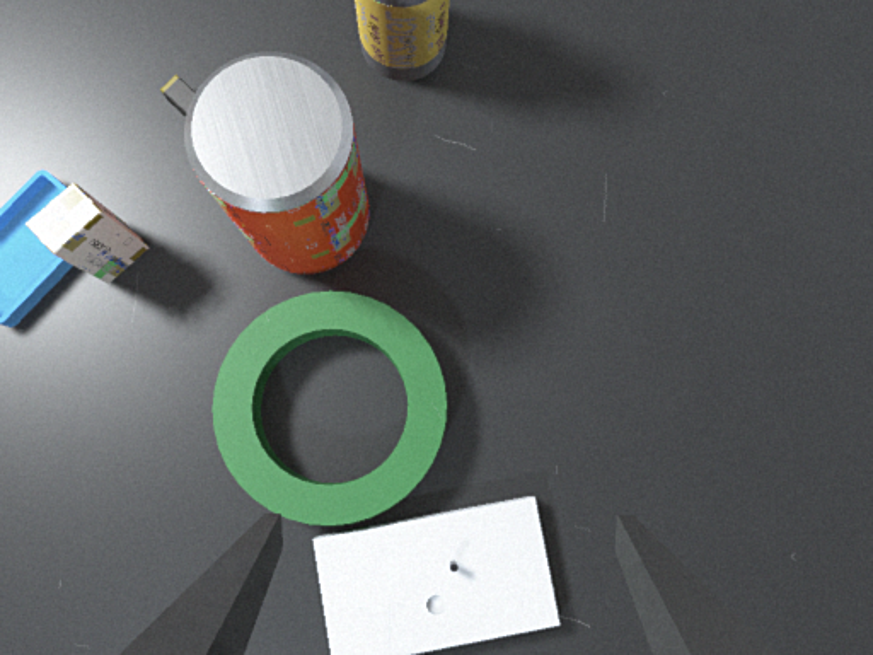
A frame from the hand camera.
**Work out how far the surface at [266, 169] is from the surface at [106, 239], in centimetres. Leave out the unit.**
12.0

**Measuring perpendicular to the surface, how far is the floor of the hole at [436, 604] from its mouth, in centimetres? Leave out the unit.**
0.4

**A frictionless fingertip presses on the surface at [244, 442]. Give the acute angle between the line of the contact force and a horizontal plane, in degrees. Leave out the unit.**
90

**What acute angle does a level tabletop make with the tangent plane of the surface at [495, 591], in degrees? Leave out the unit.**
0

